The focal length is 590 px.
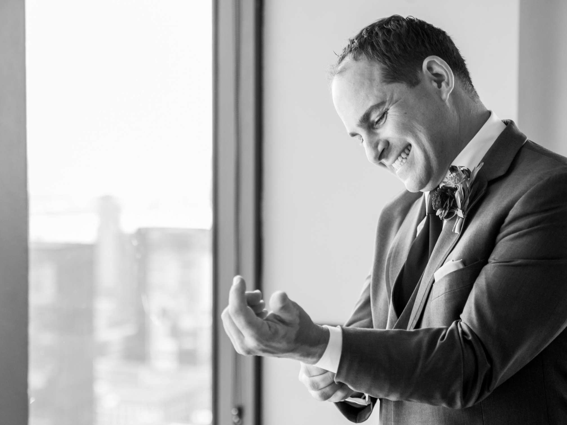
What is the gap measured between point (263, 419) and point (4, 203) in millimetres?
1310

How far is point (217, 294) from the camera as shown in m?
2.29

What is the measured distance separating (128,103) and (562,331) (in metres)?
1.70

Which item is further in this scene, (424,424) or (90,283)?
(90,283)

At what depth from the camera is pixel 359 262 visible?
7.15 feet

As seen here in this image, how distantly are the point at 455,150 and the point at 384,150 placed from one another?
15cm

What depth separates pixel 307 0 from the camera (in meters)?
2.25

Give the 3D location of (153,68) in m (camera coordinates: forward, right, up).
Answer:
(2.27, -0.49, 0.55)

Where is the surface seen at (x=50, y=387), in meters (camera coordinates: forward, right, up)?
(1.95, -0.76, -0.57)

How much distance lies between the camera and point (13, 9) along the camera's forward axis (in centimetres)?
158

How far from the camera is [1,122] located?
1573mm

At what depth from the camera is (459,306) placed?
42.6 inches

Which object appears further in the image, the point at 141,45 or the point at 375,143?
the point at 141,45

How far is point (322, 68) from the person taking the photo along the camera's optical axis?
7.32 ft

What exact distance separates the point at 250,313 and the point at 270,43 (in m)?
1.63

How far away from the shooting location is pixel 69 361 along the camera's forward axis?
204 cm

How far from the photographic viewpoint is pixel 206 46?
2336 millimetres

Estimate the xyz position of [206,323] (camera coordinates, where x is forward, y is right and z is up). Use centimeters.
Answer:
(235, -30, -44)

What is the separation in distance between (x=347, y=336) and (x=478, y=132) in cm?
55

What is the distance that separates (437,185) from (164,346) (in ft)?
4.80
